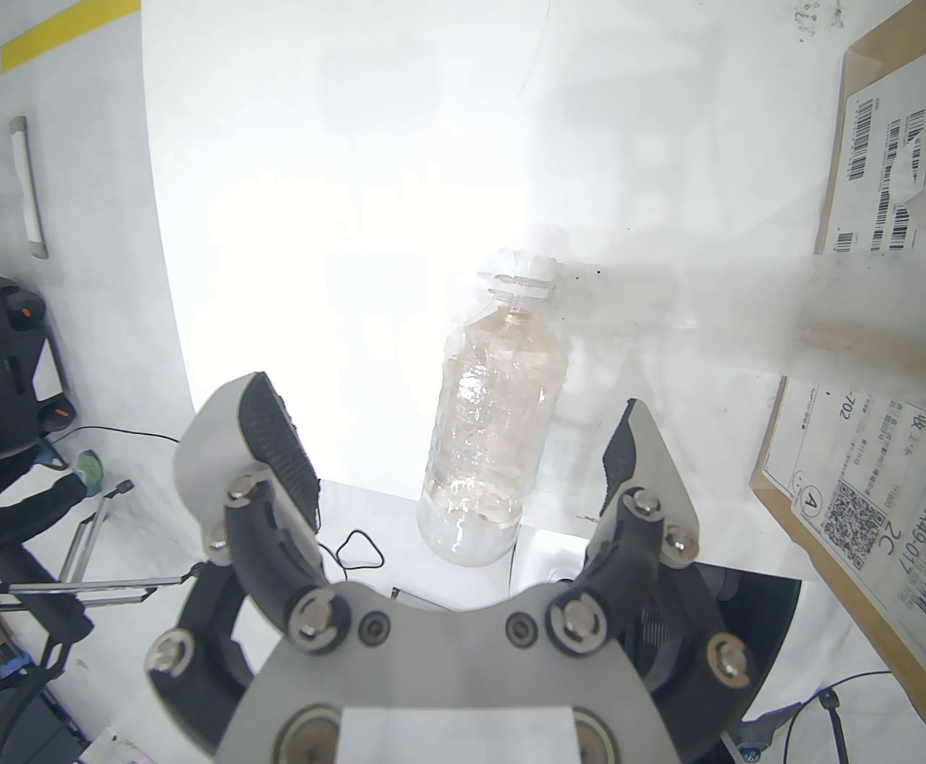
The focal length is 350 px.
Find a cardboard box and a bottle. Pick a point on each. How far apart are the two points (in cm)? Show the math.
Cardboard box: at (805, 476), depth ~ 15.9 cm
Bottle: at (474, 460), depth ~ 18.5 cm
Difference in the image plane ~ 16.2 cm
Depth difference = 18.5 - 15.9 = 2.6 cm
Straight-line distance = sqrt(difference in the image plane**2 + depth difference**2) = sqrt(16.2**2 + 2.6**2) = 16.4 cm
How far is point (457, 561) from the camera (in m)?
0.20
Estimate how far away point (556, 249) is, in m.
0.19
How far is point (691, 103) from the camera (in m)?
0.16
